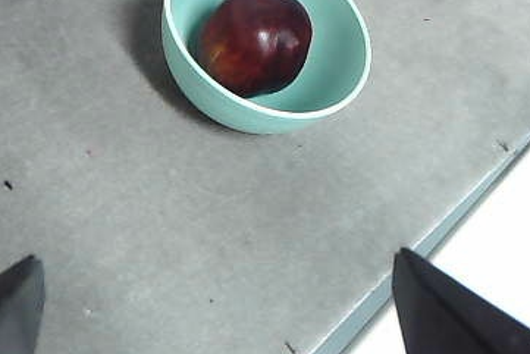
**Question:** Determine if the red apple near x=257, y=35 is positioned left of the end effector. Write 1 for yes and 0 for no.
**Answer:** 0

